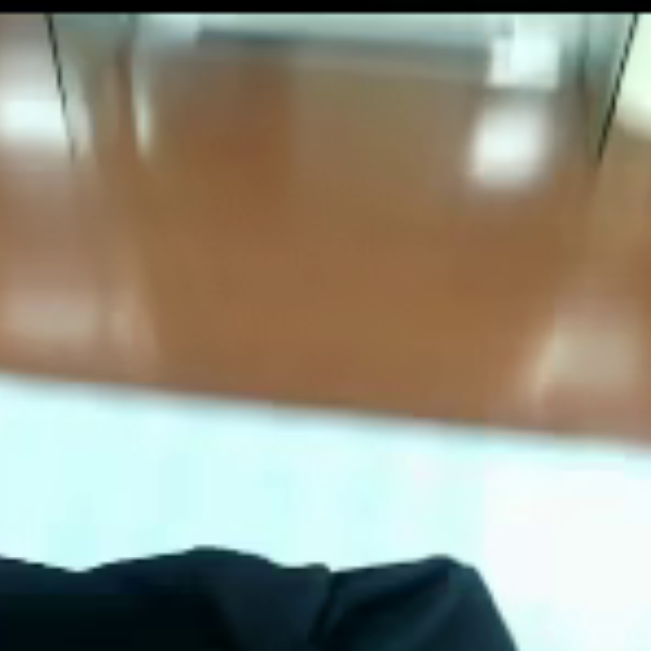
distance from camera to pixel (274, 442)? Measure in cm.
87.4 cm
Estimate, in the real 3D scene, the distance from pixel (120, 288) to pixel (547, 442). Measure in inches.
17.5 in
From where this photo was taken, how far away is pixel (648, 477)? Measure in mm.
860 mm
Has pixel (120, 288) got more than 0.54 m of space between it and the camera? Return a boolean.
True
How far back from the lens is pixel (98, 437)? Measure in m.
0.871 m
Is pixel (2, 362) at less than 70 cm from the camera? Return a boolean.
False
